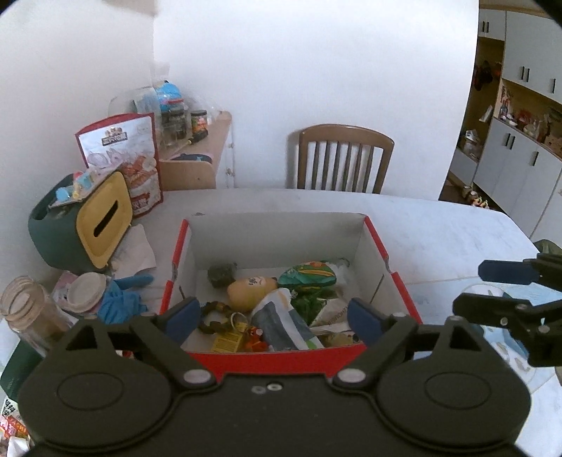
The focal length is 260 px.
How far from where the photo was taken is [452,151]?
4.126ft

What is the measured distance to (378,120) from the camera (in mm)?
1155

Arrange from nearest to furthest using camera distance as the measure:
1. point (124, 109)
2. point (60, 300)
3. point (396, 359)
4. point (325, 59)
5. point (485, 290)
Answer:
1. point (396, 359)
2. point (60, 300)
3. point (485, 290)
4. point (124, 109)
5. point (325, 59)

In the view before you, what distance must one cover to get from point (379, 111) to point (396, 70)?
9.55 inches

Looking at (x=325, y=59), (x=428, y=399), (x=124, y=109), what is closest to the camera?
(x=428, y=399)

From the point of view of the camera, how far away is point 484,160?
2.036 m

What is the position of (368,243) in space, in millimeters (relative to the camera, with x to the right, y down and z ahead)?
(142, 5, 384)

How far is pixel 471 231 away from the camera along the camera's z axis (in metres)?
0.570

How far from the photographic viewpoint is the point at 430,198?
1.471 metres

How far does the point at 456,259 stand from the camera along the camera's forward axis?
0.487 metres

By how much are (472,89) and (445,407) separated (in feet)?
11.858

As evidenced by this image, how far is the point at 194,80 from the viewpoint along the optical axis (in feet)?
3.204

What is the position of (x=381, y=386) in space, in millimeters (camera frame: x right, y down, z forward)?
(26, 35, 53)

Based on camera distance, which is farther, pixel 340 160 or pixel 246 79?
pixel 340 160

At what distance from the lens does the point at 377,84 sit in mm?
1029

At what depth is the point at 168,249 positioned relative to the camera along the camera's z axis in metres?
0.477

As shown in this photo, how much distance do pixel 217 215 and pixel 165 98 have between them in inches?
32.40

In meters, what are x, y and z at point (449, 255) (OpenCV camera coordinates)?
(0.390, 0.033, 0.497)

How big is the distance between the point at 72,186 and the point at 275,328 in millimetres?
402

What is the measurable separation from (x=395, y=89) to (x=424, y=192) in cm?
68.7

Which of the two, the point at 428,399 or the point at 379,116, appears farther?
the point at 379,116

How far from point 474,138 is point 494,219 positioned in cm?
246.9

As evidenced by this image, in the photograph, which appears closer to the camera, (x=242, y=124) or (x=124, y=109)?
(x=124, y=109)
